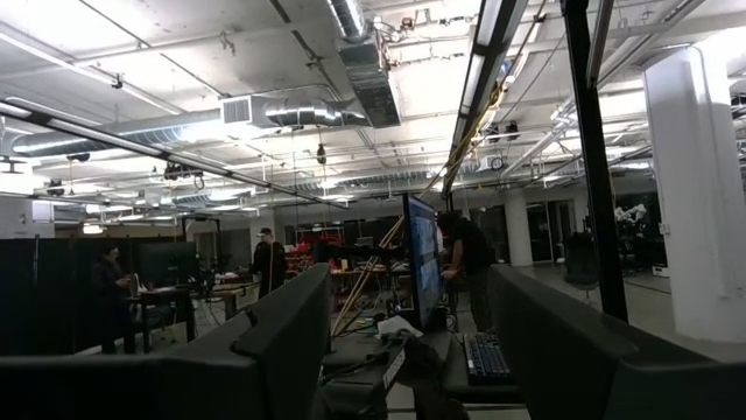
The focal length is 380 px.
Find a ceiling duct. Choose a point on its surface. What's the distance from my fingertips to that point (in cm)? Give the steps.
Where the fingertips would meet: at (411, 279), depth ≈ 11.0 cm
Ceiling duct: at (361, 48), depth ≈ 263.7 cm
Forward = object depth - fingertip depth = 263.7 - 11.0 = 252.7 cm
Right of the fingertips ≈ -11.3 cm
Down from the fingertips ≈ -117.3 cm
Distance = sqrt(forward^2 + right^2 + down^2) = sqrt(252.7^2 + (-11.3)^2 + (-117.3)^2) = 278.8 cm
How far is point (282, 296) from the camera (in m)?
0.081
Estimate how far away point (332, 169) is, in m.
5.552
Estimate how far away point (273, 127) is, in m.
3.594
